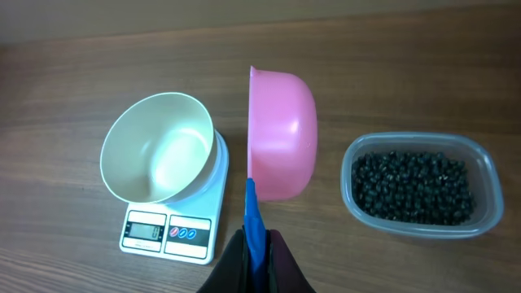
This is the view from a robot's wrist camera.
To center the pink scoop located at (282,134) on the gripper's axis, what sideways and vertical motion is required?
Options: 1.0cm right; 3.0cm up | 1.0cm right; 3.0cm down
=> 1.0cm right; 3.0cm up
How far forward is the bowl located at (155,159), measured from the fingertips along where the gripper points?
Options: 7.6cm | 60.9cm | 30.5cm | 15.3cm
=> 30.5cm
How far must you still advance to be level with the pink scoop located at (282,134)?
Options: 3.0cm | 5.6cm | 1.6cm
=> 3.0cm
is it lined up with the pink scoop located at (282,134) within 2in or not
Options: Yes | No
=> Yes
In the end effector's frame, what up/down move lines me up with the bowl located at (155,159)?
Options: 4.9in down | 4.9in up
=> 4.9in down
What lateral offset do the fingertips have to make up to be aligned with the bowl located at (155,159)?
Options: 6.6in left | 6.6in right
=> 6.6in left
